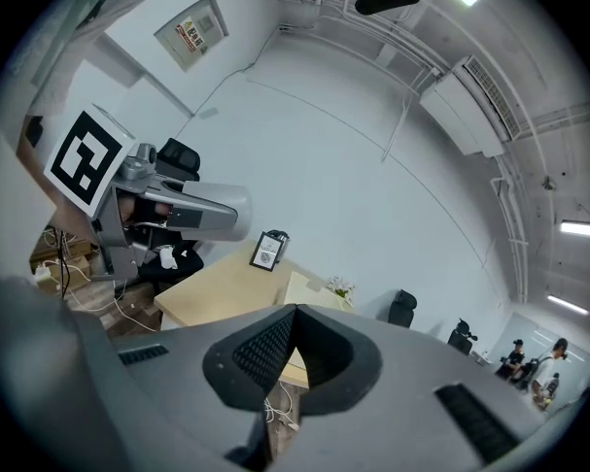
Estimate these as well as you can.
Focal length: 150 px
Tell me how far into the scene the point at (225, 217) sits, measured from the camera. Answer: 14.6 centimeters.
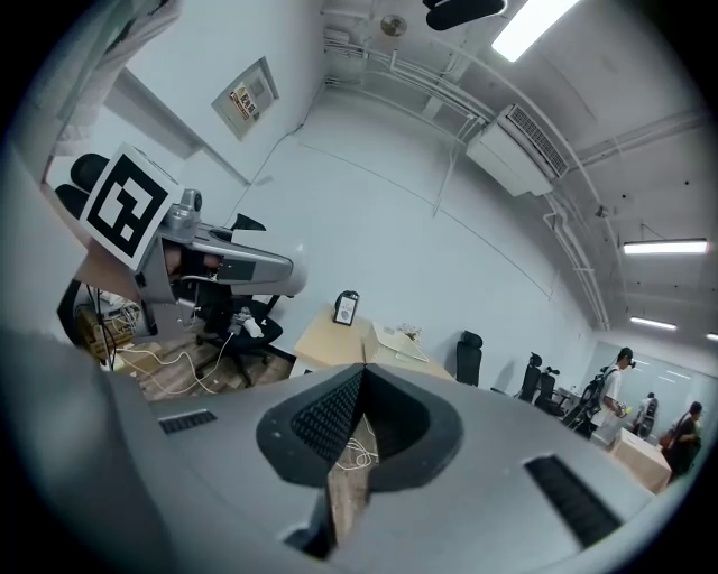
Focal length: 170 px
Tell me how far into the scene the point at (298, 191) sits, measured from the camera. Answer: 152.4 centimeters.
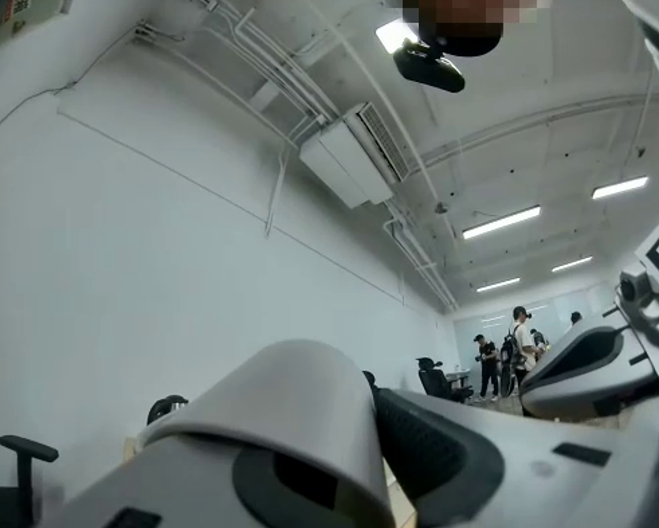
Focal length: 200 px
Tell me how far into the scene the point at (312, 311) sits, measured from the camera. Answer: 163.8 centimeters.
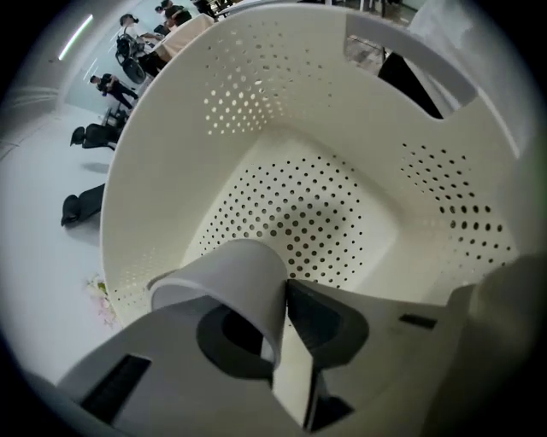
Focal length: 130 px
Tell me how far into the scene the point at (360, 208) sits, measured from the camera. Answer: 16.5 centimeters.
